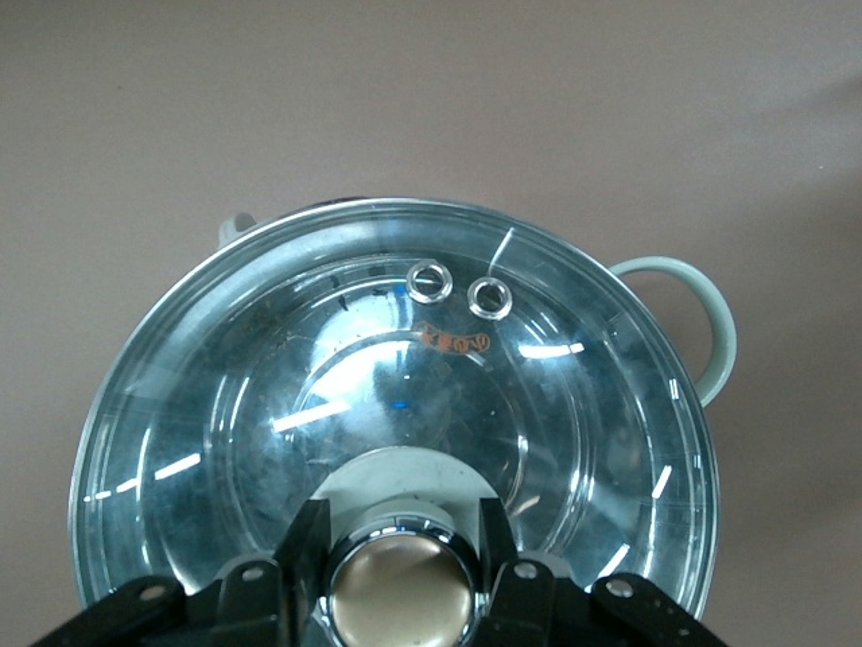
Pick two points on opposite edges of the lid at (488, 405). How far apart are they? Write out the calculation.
True span ≈ 22.2 cm
Edge pixels: (98, 398), (701, 409)
Apparent span = √((701 − 98)² + (409 − 398)²) = 603 px
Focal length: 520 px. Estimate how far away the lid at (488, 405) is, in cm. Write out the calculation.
Distance = focal length × true span ÷ apparent span = 520 × 22.2 ÷ 603 = 19.1 cm
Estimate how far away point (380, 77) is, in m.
0.33
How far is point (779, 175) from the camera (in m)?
0.34
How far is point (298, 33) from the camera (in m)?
0.32
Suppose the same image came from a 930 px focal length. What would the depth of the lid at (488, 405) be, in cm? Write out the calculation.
Distance = focal length × true span ÷ apparent span = 930 × 22.2 ÷ 603 = 34.2 cm
